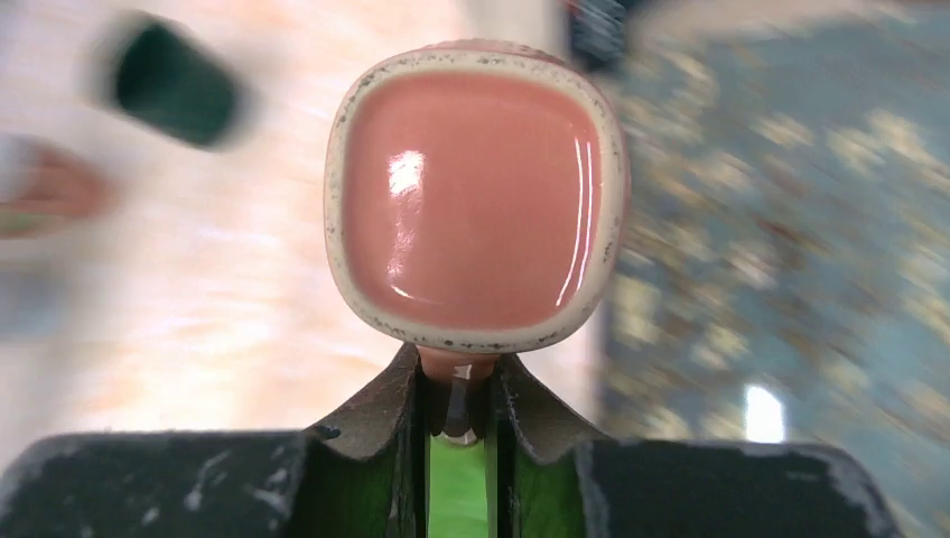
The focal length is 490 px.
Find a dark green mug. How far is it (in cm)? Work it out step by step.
Position in the image: (173, 89)
Edges: (152, 127), (200, 50)
Span in pixels = √((200 − 152)² + (127 − 50)²) = 91 px
Real span ≈ 7.6 cm
Distance = focal length × real span / span in pixels = 490 × 7.6 / 91 = 40.9 cm
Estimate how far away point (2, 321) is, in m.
0.52
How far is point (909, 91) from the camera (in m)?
0.29
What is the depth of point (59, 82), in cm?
58.2
